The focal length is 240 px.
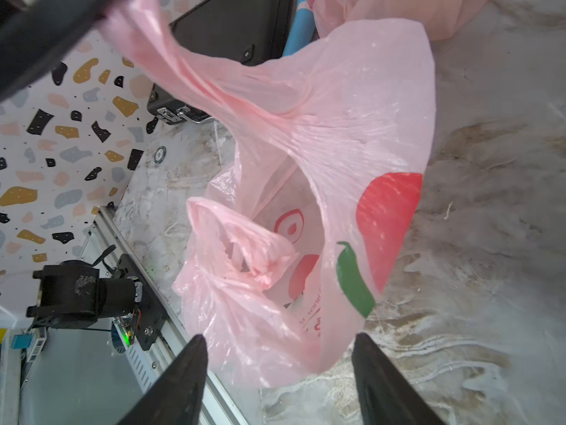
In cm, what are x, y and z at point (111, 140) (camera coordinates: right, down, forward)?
(-43.5, -17.1, 59.7)

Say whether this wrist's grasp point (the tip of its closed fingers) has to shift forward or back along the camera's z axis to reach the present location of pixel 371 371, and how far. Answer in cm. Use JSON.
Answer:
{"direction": "back", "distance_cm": 1.7}

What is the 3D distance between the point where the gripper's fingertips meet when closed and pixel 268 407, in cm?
24.6

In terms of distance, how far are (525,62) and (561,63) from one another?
0.02m

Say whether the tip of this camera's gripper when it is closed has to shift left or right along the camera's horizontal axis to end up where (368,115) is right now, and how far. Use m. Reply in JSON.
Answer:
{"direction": "right", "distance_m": 0.044}

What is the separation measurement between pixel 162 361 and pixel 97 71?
0.59 metres

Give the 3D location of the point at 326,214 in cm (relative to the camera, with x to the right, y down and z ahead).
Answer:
(2.1, 0.1, 11.6)

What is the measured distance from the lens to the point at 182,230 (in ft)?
1.43

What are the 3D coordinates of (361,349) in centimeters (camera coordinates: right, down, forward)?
(2.9, 4.7, 8.8)

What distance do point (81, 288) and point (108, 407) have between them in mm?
227

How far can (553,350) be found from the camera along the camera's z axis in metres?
0.18

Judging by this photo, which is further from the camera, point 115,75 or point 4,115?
point 115,75

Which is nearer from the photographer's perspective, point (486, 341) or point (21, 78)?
point (21, 78)

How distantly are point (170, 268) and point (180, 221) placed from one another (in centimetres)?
8.0

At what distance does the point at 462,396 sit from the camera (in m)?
0.20

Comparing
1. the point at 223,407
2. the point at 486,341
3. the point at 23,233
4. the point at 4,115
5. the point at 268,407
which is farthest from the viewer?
the point at 23,233

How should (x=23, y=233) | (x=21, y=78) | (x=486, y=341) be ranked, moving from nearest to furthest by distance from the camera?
1. (x=21, y=78)
2. (x=486, y=341)
3. (x=23, y=233)

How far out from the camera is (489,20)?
25.0 cm

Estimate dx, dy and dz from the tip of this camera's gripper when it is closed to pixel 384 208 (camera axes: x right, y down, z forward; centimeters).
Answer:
(4.7, -5.2, 1.5)

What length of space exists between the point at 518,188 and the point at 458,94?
0.11 m

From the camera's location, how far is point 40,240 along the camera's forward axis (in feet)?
1.88

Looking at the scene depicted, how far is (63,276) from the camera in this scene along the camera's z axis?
35.5 centimetres

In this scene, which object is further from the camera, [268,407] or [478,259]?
[268,407]

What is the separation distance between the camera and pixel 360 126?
12.2 centimetres

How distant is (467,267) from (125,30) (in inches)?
10.93

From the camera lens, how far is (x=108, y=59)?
536 millimetres

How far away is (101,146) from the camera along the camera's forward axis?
58.8cm
